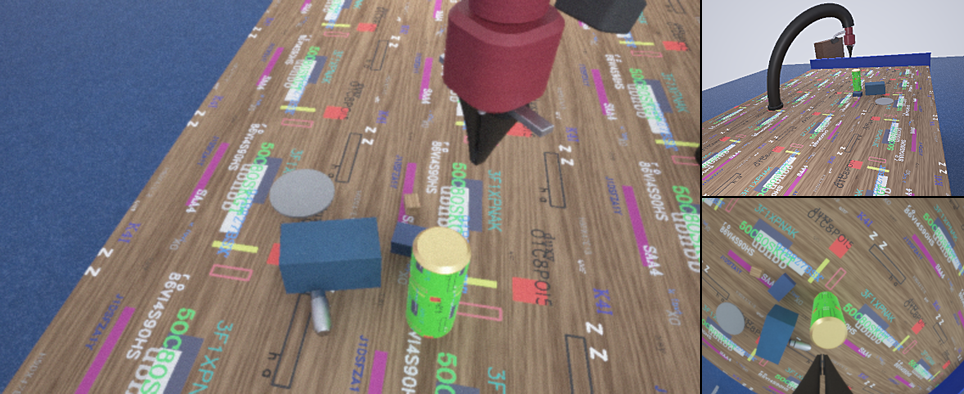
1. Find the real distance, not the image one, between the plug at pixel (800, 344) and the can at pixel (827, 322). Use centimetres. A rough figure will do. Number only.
17
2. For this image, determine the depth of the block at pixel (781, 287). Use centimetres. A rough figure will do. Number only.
29
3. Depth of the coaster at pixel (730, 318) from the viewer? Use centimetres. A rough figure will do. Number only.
32
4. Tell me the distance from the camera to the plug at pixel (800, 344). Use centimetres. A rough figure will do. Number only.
34
